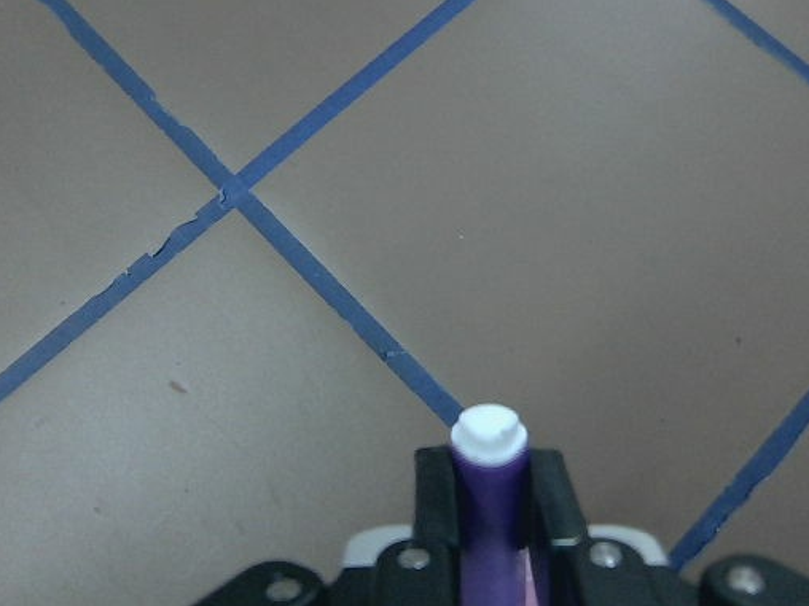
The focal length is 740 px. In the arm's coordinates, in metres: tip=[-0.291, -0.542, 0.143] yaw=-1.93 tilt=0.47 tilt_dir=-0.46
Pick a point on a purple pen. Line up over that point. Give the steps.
Purple pen: at (489, 511)
Going straight down, the gripper lands at: (488, 494)
Gap right in the picture ≈ -0.002 m
Gap up in the picture ≈ -0.004 m
Picture right, in the arm's axes = (cos(yaw), sin(yaw)) = (cos(-1.93), sin(-1.93)) = (-0.352, -0.936)
Picture up, in the arm's axes = (-sin(yaw), cos(yaw)) = (0.936, -0.352)
Move = gap right · picture right + gap up · picture up = -0.002 · (-0.352, -0.936) + (-0.004) · (0.936, -0.352) = (-0.003, 0.003) m
Target = tip + move = (-0.291, -0.542) + (-0.003, 0.003) = (-0.294, -0.539) m
Distance to move = √((-0.003)² + 0.003²) = 0.004 m
Lined up before moving (within 0.02 m)? 0.004 < 0.02, so yes
